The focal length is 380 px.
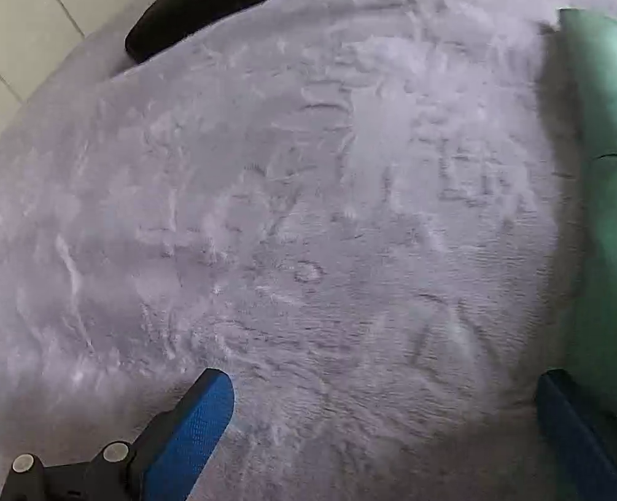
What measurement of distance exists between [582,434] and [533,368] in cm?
3.2

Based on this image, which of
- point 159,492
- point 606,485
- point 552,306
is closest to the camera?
point 606,485

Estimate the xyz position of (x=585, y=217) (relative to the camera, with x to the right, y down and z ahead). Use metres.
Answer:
(0.093, -0.012, 0.104)

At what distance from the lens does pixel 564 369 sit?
0.295ft

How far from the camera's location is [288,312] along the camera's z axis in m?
0.13

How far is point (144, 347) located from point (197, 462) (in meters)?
0.07

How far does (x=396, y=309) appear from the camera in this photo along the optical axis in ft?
0.38

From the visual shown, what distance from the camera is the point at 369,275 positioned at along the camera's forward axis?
122 mm

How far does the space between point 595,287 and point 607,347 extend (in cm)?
2.0

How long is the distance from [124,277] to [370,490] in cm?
13.5

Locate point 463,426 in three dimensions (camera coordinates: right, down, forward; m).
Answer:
(0.043, 0.051, 0.094)

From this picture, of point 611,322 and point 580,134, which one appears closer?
point 611,322

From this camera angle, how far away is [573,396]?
7.5cm

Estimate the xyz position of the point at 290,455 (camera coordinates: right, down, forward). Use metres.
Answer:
(-0.008, 0.063, 0.106)

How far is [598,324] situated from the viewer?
8.4 centimetres

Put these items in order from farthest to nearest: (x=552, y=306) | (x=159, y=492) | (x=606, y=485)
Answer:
(x=552, y=306) → (x=159, y=492) → (x=606, y=485)

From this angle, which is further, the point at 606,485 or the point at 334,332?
the point at 334,332

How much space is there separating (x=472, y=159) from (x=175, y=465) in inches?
5.33

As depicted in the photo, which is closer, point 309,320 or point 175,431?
point 175,431

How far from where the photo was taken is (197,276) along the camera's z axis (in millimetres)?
148

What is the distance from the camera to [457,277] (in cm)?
11.2

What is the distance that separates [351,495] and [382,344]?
0.05m

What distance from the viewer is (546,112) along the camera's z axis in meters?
0.13
